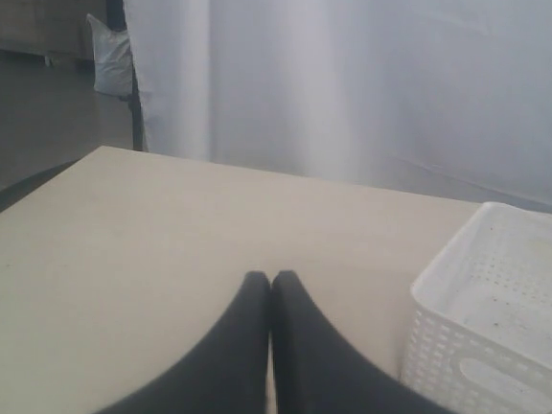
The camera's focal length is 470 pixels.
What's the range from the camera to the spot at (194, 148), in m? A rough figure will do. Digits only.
0.90
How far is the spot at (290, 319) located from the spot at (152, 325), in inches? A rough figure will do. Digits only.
13
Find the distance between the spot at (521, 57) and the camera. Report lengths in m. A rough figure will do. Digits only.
0.86
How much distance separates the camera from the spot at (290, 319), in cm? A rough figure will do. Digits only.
9
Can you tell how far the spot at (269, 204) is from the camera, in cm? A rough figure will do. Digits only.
62
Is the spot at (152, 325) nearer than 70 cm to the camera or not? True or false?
True.
